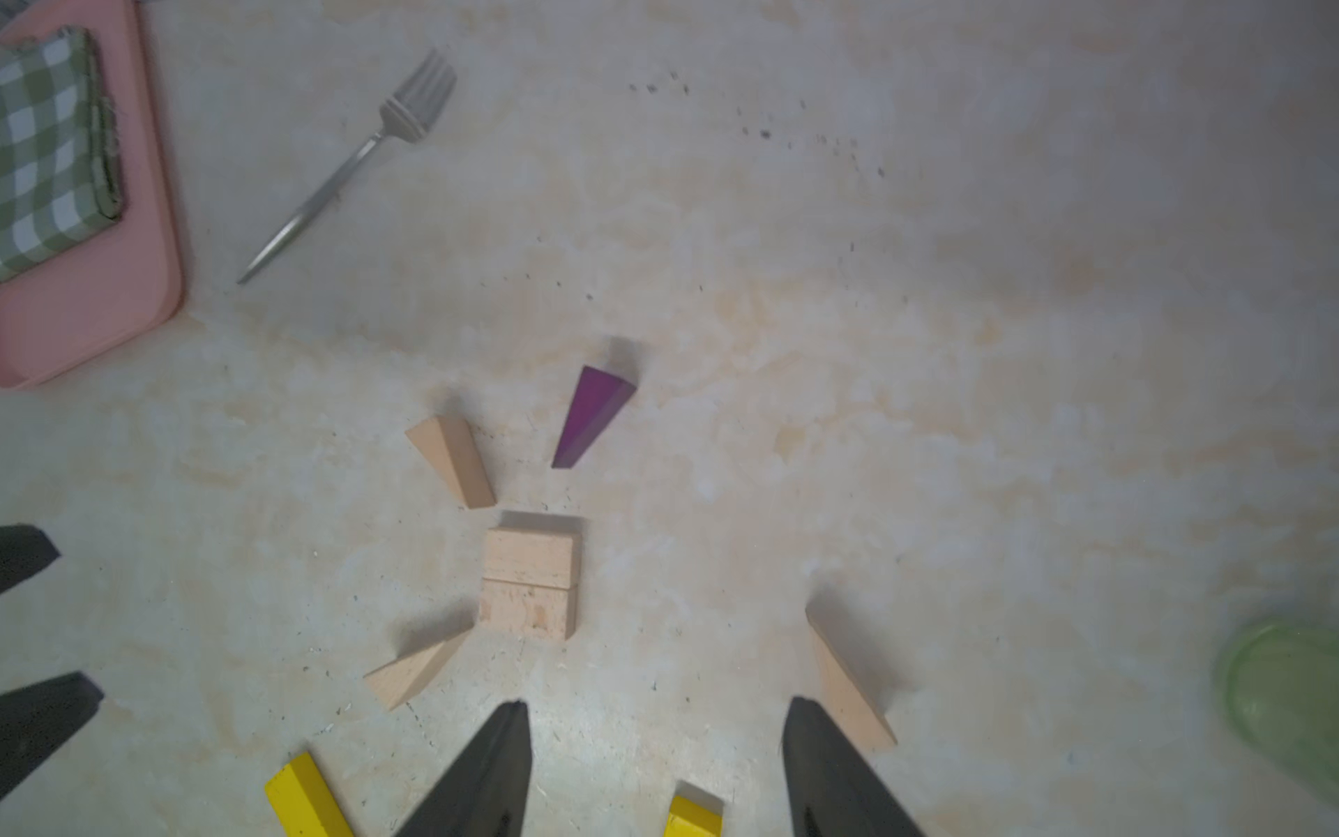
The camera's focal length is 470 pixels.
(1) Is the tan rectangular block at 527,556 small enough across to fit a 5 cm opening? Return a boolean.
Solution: True
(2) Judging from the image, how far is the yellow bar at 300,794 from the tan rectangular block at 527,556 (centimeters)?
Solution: 23.8
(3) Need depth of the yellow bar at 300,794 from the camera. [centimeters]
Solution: 32.3
